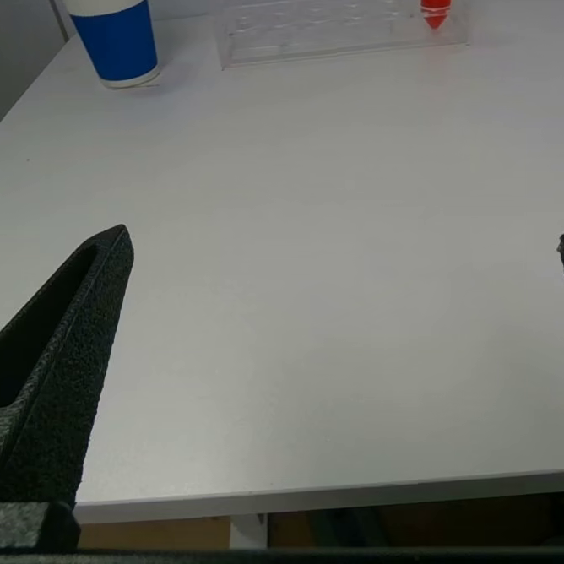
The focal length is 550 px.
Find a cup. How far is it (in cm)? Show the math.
Pixel: (109, 8)
Opposite edges: (78, 34), (150, 20)
Apparent span = √((150 - 78)² + (34 - 20)²) = 73 px
Physical span ≈ 6.6 cm
Distance = focal length · physical span / apparent span = 550 · 6.6 / 73 = 49.7 cm
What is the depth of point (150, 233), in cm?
35.4
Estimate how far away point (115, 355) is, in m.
0.281
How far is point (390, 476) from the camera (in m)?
0.221
